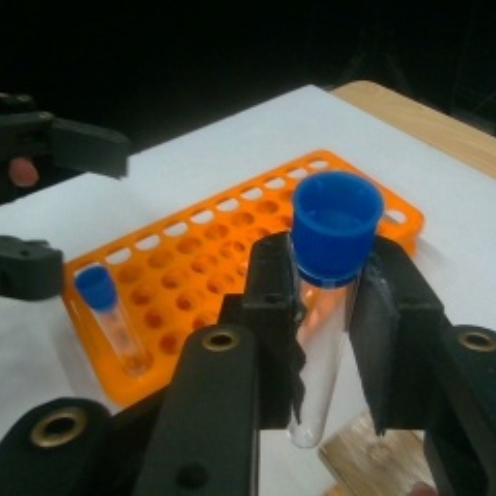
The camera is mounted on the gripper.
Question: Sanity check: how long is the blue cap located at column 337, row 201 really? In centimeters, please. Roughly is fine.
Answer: Somewhere around 2 centimeters.

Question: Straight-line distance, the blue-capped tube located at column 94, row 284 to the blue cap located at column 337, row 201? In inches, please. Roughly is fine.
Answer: About 6 inches.

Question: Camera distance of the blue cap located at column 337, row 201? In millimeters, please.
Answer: Depth: 71 millimeters.

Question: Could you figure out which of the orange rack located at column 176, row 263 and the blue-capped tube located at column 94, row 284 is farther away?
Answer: The more distant is the orange rack.

